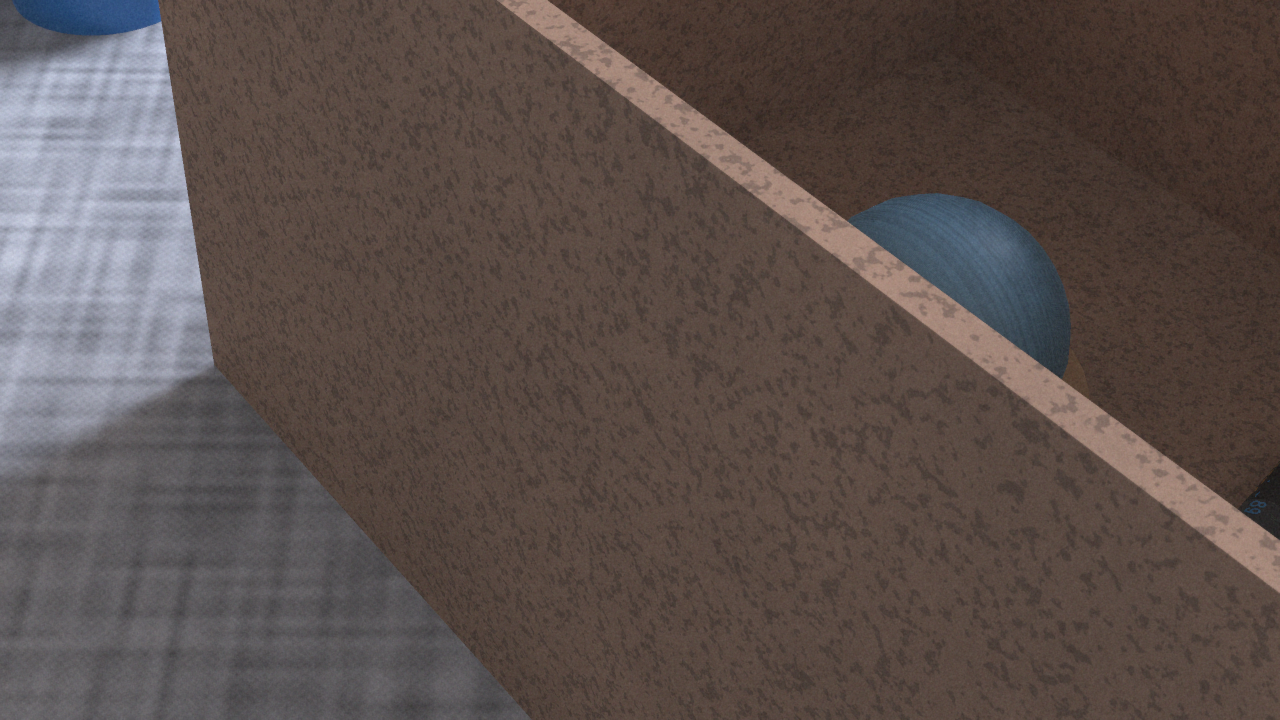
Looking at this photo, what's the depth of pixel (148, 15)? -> 59.6 centimetres.
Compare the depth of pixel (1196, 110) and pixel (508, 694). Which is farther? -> Pixel (1196, 110).
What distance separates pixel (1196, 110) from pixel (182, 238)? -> 28.0 centimetres.
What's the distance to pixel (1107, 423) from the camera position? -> 22.8 centimetres.
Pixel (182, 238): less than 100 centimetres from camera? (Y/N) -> Y.
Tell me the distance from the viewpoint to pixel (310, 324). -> 41.6 centimetres.
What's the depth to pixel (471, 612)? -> 40.6 centimetres.
